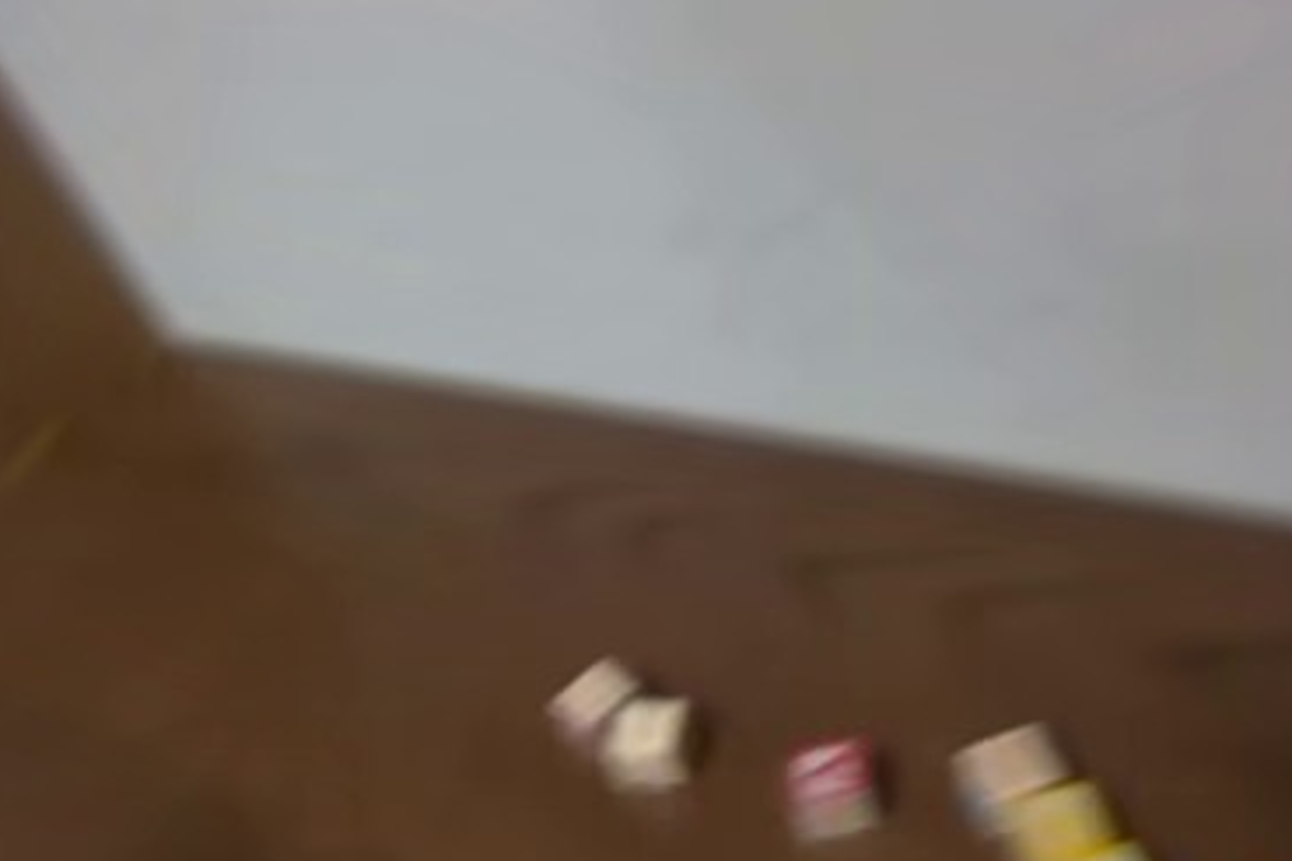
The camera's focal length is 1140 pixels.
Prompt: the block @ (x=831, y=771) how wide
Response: 3.7 centimetres.

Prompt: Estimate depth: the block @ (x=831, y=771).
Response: 50.2 centimetres.

